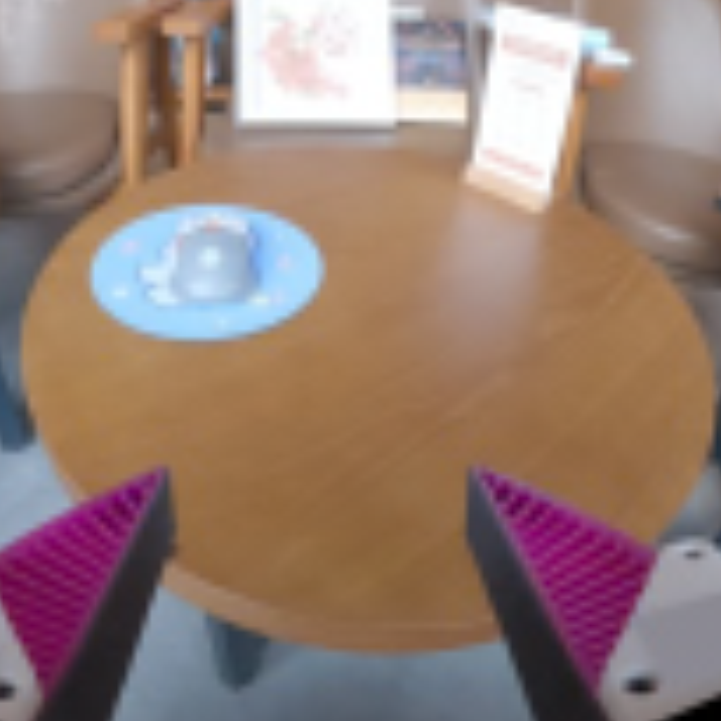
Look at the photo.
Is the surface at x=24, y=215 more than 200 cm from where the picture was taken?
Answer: No.
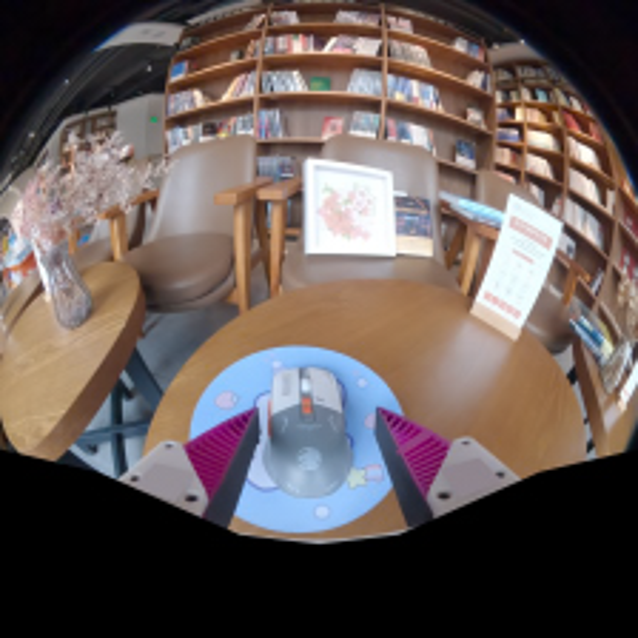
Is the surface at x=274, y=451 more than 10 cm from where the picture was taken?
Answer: Yes.
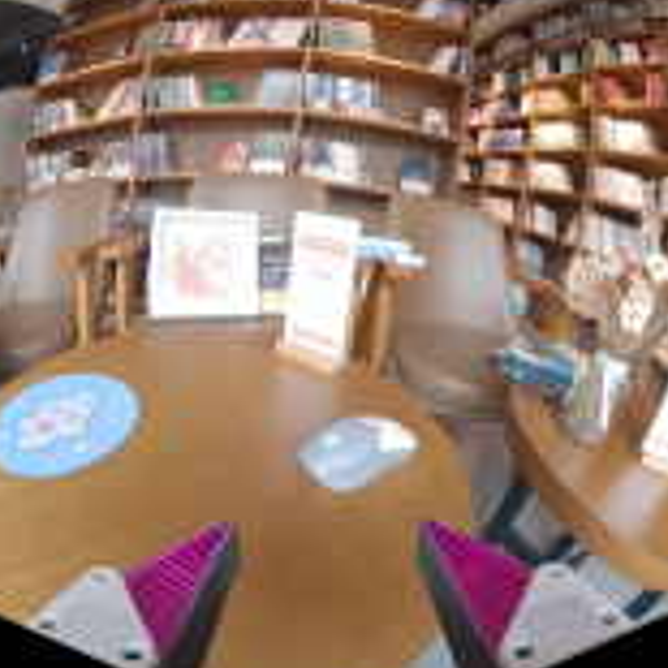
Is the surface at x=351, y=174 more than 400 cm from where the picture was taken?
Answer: No.
